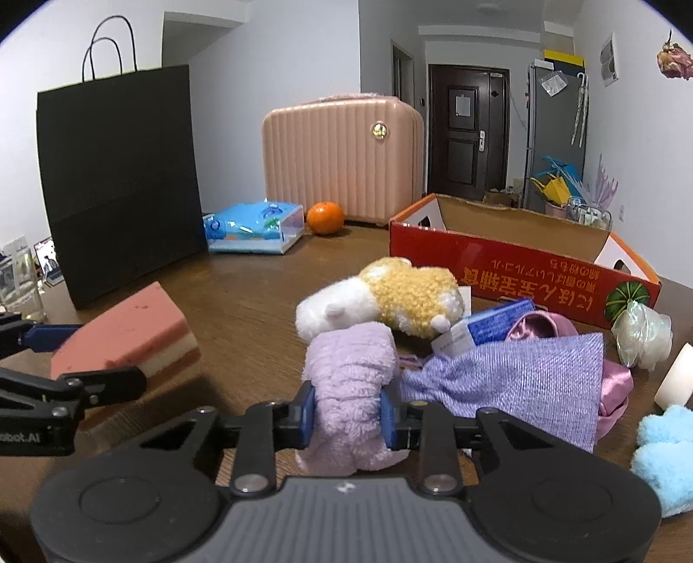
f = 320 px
Input: I'm trying to figure out if the spot at pixel (241, 257) or the rolled lilac fluffy towel @ (351, 390) is closer to the camera. Which?
Output: rolled lilac fluffy towel @ (351, 390)
Input: How far away from the viewer does the pink case @ (342, 160) sit (centimetres)? Leave out the unit.
Output: 52.6
Input: farther from camera: the purple woven cloth @ (520, 381) or the spot at pixel (206, 306)?
Output: spot at pixel (206, 306)
Input: Along the viewing direction, how far away is the tissue pack @ (256, 225) (centimetres)? Leave out the unit.
Output: 44.8
Input: What's the camera's distance to the open orange cardboard box @ (511, 269) (centimetres)? Leave out the unit.
Output: 30.3
Input: What's the distance from my viewpoint to the black paper bag @ (117, 182) (centimetres)? Leave out the unit.
Output: 34.2
Input: Say how far the open orange cardboard box @ (511, 269) is from the tissue pack @ (256, 225). (Unit: centimetres) Leave out the unit.
Output: 34.7
